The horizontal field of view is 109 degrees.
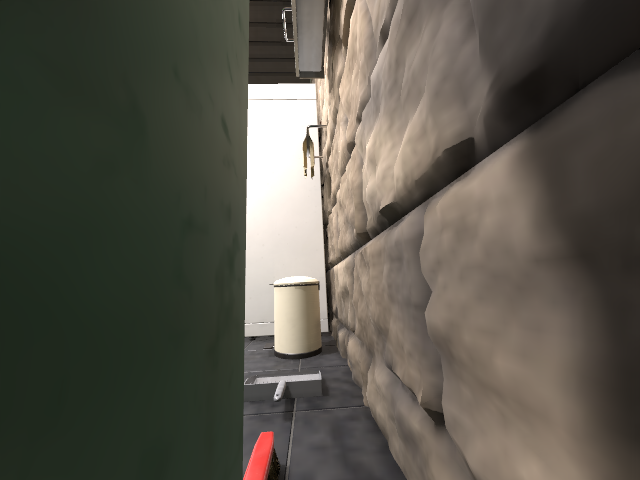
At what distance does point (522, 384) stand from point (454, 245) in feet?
0.41

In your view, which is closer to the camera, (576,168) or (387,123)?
(576,168)

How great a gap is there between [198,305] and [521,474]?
25.6 centimetres

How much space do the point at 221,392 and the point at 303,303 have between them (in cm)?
104.1

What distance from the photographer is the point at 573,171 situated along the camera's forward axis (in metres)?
0.13

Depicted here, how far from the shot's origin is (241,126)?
169 millimetres

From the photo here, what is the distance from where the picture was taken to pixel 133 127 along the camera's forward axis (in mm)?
62

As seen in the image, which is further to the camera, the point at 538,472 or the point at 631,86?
the point at 538,472

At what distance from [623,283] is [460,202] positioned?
0.13 m

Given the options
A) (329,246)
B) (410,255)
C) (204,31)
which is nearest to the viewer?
(204,31)

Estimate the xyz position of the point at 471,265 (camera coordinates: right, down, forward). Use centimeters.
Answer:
(14.3, 2.4, 21.5)

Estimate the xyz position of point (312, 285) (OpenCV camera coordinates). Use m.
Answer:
(-0.039, 0.234, 1.173)

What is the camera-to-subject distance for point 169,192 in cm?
7.7

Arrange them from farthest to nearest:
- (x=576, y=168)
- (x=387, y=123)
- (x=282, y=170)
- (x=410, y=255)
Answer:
(x=282, y=170) → (x=387, y=123) → (x=410, y=255) → (x=576, y=168)

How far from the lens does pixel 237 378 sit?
0.14 m

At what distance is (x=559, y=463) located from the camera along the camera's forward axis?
14.2cm

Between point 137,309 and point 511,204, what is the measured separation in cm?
22.7

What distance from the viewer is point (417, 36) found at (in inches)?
12.03

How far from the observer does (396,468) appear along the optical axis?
0.42 m

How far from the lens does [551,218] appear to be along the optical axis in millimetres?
142

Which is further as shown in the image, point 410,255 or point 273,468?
point 273,468

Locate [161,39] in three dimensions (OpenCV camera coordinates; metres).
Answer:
(-0.052, -0.066, 0.076)
